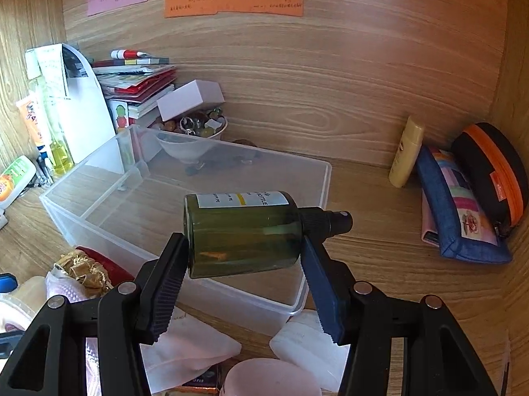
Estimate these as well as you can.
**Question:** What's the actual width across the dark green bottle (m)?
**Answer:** 0.036

